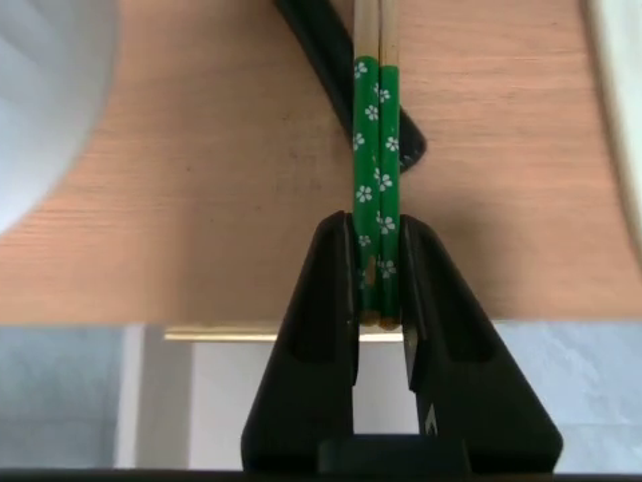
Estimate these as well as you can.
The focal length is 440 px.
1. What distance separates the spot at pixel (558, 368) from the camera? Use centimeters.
From where the picture was taken, the spot at pixel (558, 368) is about 88.5cm away.
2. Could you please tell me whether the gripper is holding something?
Yes, it is.
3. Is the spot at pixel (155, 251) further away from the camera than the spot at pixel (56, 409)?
No
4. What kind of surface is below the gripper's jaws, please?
A light brown wooden surface
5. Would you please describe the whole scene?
A black gripper holds a pair of wooden chopsticks with green, flower-patterned ends above a wooden surface. A dark, rounded handle lies beneath them, with parts of pale objects at the left and right edges. Below the edge of the wood, a pale structure and a greyish floor can be seen.
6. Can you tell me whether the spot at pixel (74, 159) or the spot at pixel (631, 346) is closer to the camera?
Comparing the spot at pixel (74, 159) and the spot at pixel (631, 346), the smaller distance from the camera belongs to the spot at pixel (74, 159).
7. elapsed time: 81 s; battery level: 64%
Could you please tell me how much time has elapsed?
81 s
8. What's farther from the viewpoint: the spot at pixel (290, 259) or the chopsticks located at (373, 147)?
As for the spot at pixel (290, 259) and the chopsticks located at (373, 147), the farther away is the spot at pixel (290, 259).
